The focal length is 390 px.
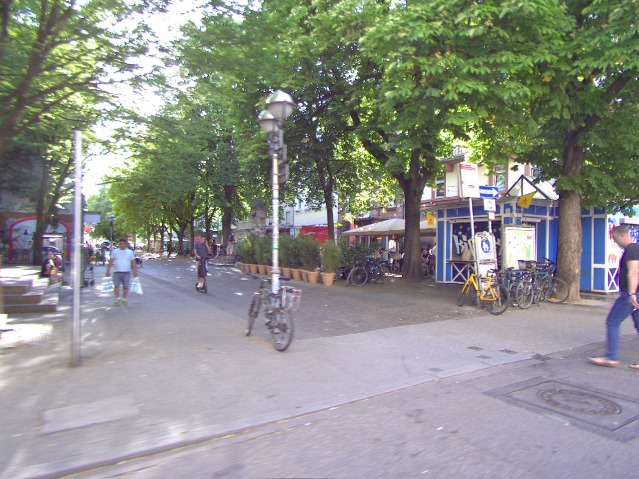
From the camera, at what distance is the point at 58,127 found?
8.69 meters

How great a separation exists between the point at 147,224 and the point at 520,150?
69559mm

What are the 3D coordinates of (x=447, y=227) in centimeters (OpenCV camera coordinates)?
(498, -46, 1565)

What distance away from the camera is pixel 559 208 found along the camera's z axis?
1167cm

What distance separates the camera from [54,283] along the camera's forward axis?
11.9 m

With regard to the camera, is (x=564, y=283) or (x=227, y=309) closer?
(x=227, y=309)

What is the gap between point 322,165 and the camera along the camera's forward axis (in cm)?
2097

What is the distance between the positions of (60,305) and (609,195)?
1551 cm

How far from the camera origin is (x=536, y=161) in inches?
489

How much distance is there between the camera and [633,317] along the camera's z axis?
5.38m

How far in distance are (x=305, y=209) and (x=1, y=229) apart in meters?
29.6

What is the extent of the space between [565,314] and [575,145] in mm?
4681

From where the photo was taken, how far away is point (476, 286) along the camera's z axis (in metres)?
9.73

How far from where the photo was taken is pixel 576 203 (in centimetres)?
1197

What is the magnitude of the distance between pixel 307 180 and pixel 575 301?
16.0 metres

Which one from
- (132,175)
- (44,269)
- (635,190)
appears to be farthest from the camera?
(132,175)

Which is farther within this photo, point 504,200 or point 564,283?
point 504,200

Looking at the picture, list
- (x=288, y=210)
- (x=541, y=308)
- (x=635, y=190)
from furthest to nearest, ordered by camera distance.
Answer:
(x=288, y=210), (x=635, y=190), (x=541, y=308)

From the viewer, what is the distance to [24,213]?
2681 centimetres

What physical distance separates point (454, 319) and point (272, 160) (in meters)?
4.86

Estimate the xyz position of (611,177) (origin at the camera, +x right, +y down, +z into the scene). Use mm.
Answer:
(8274, -1687, 11605)

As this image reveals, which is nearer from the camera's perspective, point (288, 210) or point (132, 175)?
point (132, 175)

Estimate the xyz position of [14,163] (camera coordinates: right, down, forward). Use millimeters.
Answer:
(-21233, -5114, 26446)
